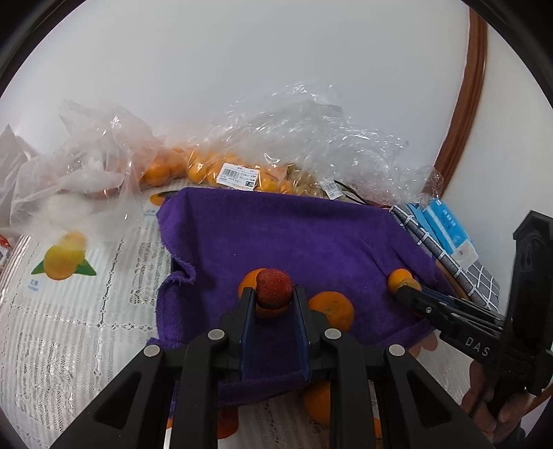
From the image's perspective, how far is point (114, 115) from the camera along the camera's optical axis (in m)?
0.13

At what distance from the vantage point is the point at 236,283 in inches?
7.22

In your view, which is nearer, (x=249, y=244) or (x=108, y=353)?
(x=108, y=353)

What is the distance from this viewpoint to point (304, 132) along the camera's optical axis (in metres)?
0.36

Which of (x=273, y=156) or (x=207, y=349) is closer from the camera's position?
(x=207, y=349)

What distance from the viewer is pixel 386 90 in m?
0.35

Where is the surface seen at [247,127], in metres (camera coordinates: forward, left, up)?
(0.337, 0.044, 0.198)

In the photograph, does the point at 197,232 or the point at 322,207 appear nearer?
the point at 197,232

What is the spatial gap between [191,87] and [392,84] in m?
0.44

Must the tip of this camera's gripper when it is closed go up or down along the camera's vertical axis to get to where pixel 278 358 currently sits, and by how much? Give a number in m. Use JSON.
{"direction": "down", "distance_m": 0.053}

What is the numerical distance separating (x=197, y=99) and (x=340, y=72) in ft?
0.93

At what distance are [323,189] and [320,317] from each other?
0.905 ft

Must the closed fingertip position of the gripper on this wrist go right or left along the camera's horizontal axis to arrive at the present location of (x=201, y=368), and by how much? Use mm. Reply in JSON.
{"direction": "left", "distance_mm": 24}

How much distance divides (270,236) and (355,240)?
0.421 ft

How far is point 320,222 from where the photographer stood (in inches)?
11.65

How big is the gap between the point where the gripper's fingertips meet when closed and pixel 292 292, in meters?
0.02

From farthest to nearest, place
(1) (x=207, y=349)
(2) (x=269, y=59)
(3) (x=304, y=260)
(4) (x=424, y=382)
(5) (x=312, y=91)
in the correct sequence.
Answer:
(5) (x=312, y=91), (2) (x=269, y=59), (3) (x=304, y=260), (1) (x=207, y=349), (4) (x=424, y=382)

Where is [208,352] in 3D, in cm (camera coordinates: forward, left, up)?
(6.7, 2.3, -4.1)

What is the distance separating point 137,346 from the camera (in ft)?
0.38

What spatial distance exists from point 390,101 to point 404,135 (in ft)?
0.37

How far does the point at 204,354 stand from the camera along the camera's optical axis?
2.58 inches

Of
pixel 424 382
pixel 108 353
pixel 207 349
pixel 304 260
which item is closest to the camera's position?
pixel 424 382

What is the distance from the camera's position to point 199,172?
296 millimetres

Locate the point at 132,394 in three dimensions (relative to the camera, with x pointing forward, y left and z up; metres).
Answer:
(0.045, 0.048, -0.052)

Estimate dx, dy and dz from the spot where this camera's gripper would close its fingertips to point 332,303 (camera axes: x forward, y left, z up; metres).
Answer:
(0.024, -0.046, -0.014)

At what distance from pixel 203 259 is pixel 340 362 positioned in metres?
0.16

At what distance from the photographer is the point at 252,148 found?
1.086 ft
